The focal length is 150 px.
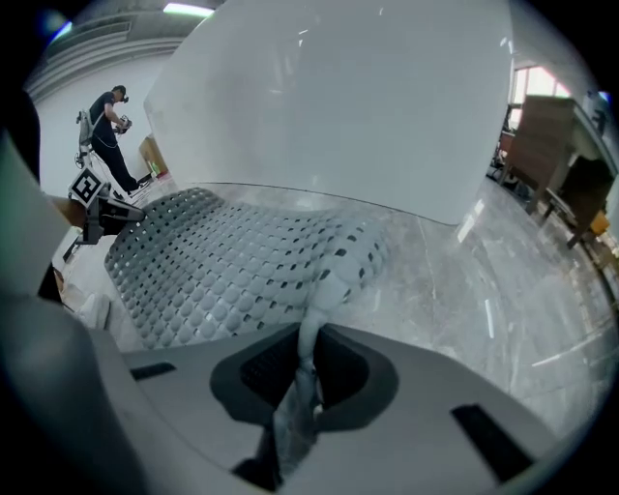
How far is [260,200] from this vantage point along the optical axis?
0.380m

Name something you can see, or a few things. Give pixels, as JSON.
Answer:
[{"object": "mat", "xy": [232, 260]}, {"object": "person", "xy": [107, 120]}]
